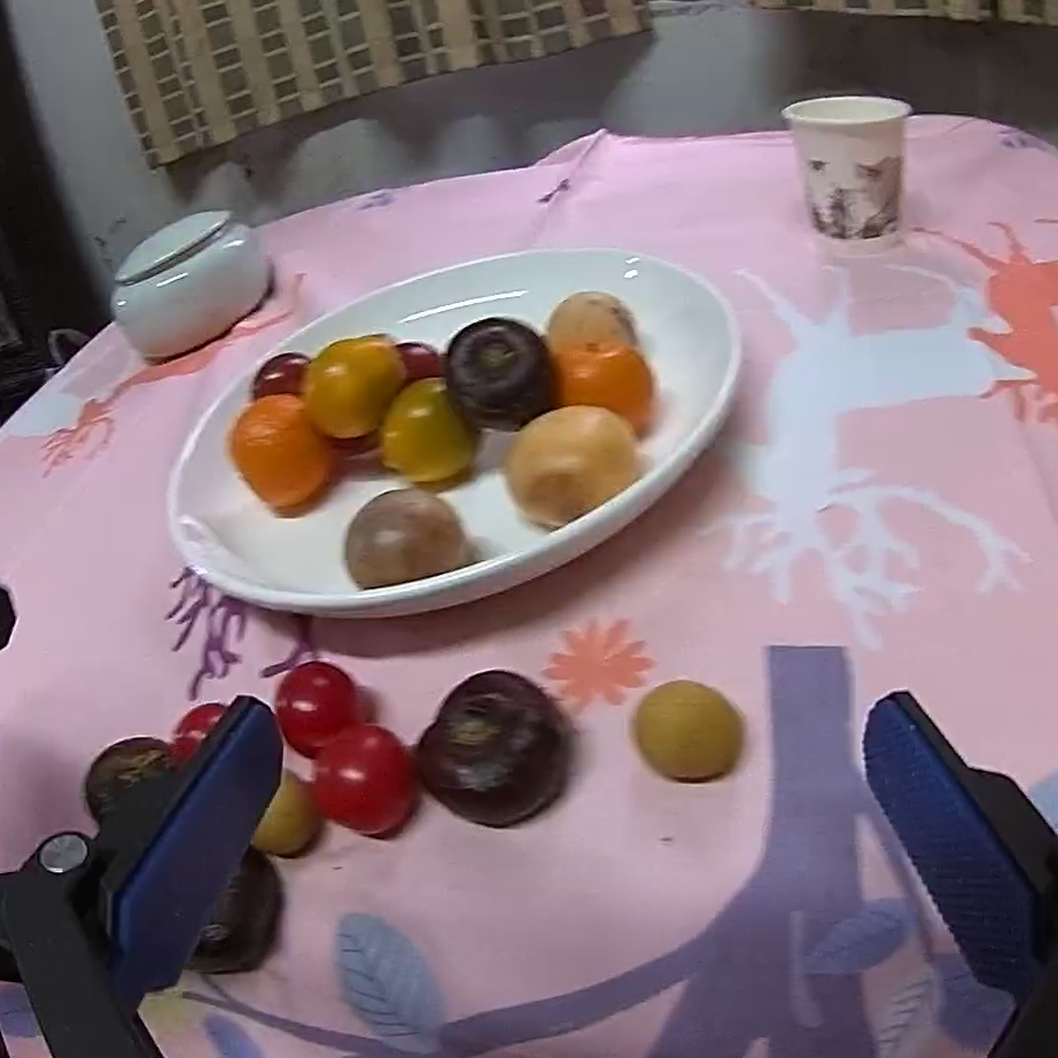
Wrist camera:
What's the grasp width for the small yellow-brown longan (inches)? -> 1.1
